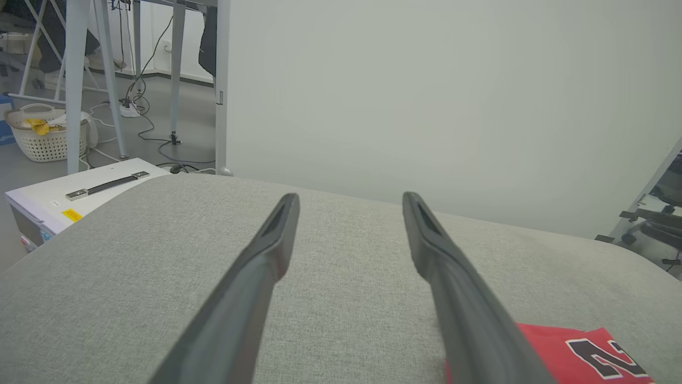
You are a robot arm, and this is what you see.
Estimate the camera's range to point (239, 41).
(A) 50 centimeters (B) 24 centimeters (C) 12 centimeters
A

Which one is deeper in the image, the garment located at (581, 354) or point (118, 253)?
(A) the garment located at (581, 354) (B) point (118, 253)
B

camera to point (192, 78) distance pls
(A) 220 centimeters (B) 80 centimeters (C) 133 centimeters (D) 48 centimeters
A

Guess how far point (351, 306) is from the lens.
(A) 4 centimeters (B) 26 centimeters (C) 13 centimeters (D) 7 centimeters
B

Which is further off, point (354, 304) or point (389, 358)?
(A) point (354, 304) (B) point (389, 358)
A

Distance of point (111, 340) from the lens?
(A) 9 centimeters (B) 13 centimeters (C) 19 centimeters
C

